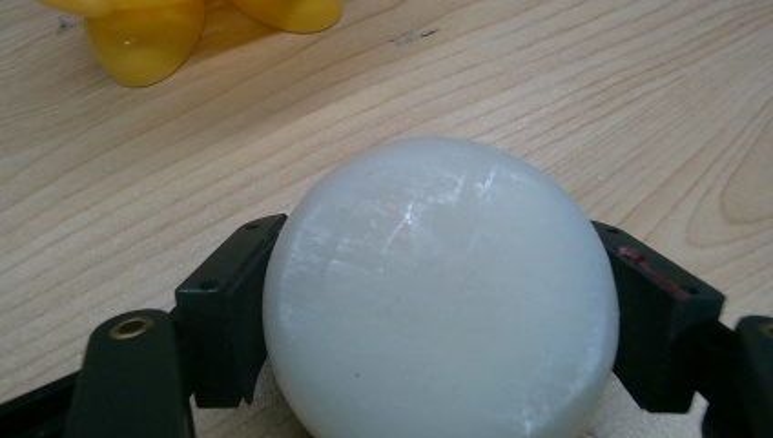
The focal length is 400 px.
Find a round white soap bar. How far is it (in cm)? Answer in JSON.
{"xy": [442, 300], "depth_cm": 6.8}
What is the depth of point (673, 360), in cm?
6.6
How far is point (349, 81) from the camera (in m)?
0.136
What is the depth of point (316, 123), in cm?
12.8
